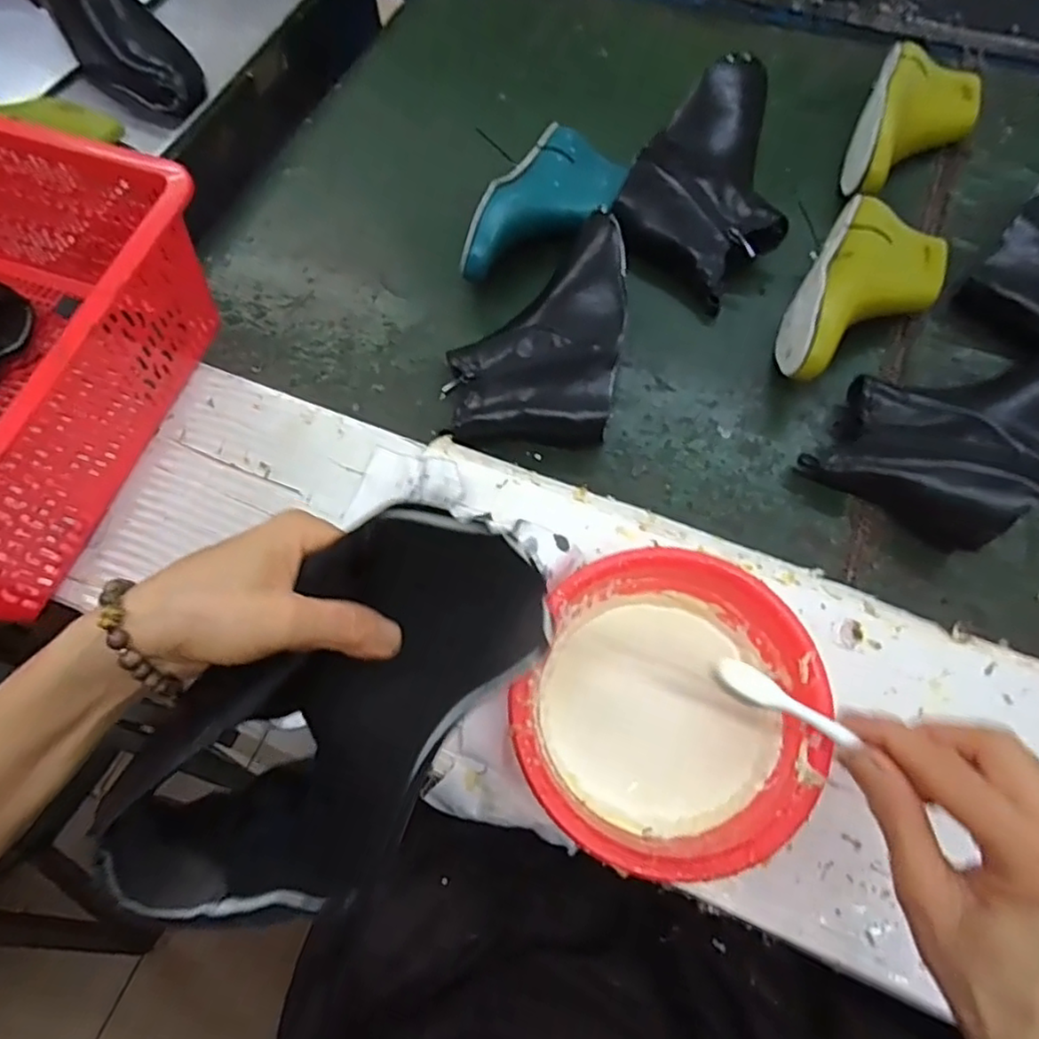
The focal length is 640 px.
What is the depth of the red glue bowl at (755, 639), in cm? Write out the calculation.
Opposite edges: (669, 548), (669, 883)
Physical size ≈ 21.9 cm
Size in the image = 883 - 548 = 335 px
Depth = focal length × physical size / size in the image = 640 × 21.9 / 335 = 41.8 cm
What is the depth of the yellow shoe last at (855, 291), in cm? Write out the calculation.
Opposite edges: (887, 205), (791, 379)
Physical size ≈ 18.4 cm
Size in the image = √((887 - 791)² + (379 - 205)²) = 199 px
Depth = focal length × physical size / size in the image = 640 × 18.4 / 199 = 59.2 cm
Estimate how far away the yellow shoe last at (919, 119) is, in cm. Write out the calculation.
Opposite edges: (916, 43), (844, 197)
Physical size ≈ 17.8 cm
Size in the image = √((916 - 844)² + (197 - 43)²) = 170 px
Depth = focal length × physical size / size in the image = 640 × 17.8 / 170 = 67.0 cm
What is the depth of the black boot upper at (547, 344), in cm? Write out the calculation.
Opposite edges: (593, 214), (593, 445)
Physical size ≈ 21.5 cm
Size in the image = 445 - 214 = 231 px
Depth = focal length × physical size / size in the image = 640 × 21.5 / 231 = 59.6 cm
